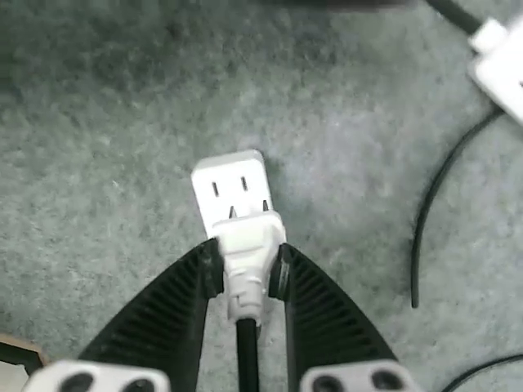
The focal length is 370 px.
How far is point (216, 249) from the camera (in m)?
0.122
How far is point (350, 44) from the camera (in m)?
0.151
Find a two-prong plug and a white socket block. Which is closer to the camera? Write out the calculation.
Two-prong plug: at (243, 232), depth ≈ 12.7 cm
White socket block: at (231, 184), depth ≈ 15.0 cm
Depths: 12.7 < 15.0
Answer: two-prong plug
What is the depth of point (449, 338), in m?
0.216
